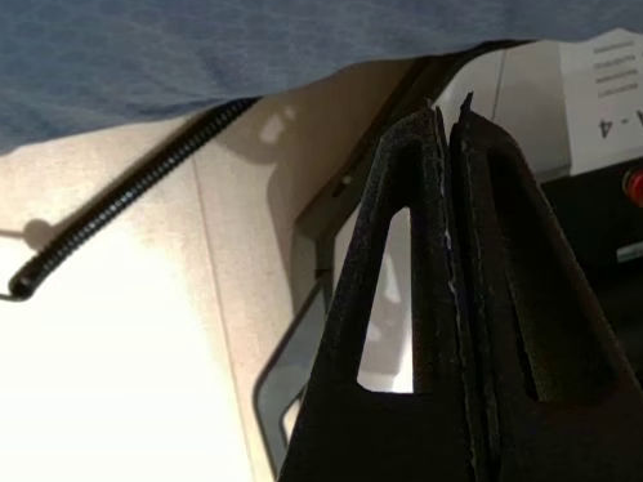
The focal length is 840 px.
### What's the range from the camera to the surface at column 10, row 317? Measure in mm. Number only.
789

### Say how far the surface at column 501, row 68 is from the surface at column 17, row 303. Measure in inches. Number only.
19.6

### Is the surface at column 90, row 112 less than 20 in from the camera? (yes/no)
yes

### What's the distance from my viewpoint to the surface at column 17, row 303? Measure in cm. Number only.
78.5

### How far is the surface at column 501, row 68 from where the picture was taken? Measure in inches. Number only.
20.5

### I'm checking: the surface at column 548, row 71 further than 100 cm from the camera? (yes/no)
no

